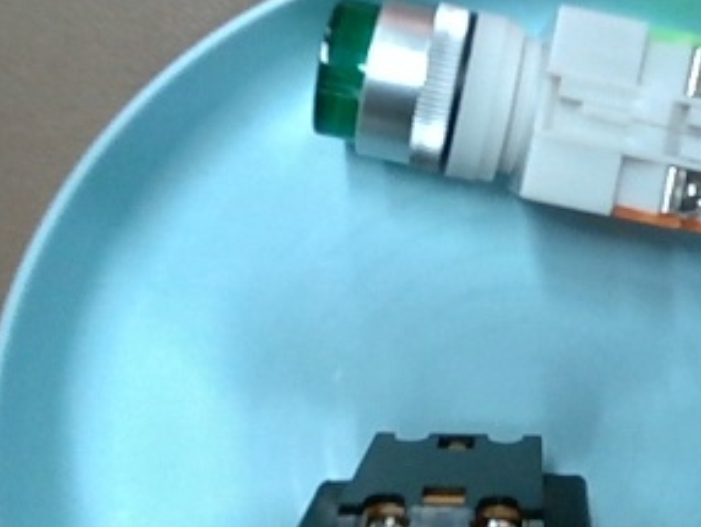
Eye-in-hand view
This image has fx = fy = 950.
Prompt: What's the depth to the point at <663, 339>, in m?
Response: It's roughly 0.176m from the lens.

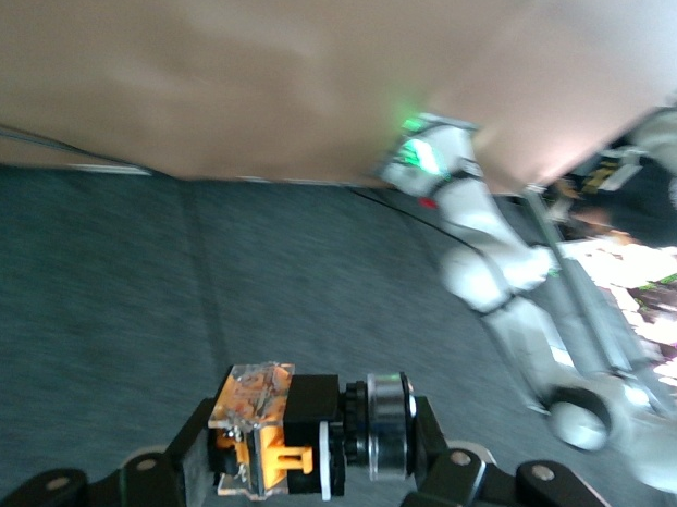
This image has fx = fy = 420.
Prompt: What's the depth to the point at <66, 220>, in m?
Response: It's roughly 0.728m from the lens.

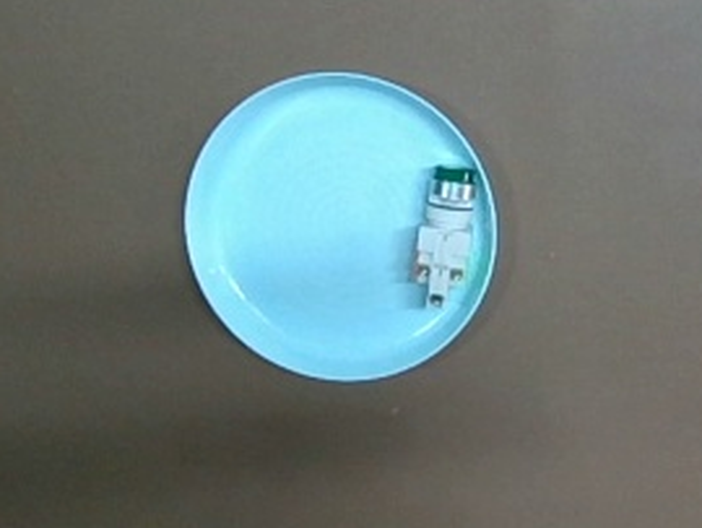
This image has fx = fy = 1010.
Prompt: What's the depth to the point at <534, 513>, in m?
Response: It's roughly 0.638m from the lens.

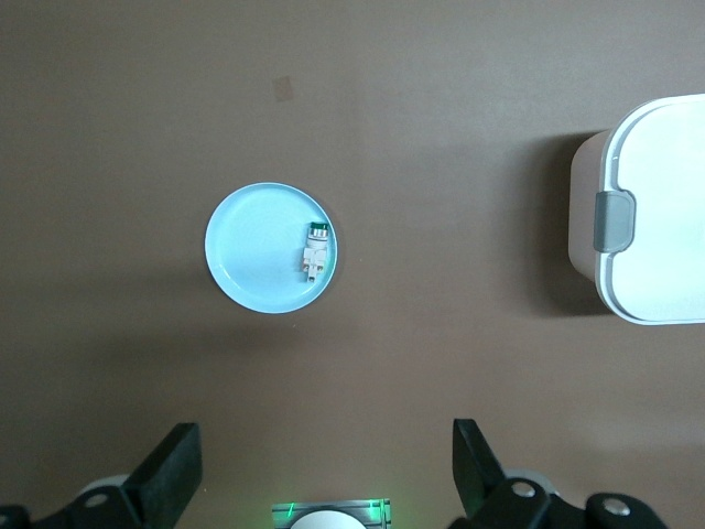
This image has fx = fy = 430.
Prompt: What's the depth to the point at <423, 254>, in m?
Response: It's roughly 0.608m from the lens.

